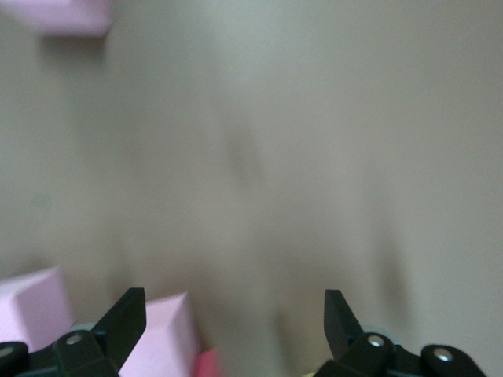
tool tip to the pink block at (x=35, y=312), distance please 21.9 cm
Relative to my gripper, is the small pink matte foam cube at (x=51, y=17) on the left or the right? left
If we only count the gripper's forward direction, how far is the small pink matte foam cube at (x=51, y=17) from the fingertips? 9.9 cm
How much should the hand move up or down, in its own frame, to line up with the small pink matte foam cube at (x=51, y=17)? up by 19.6 cm
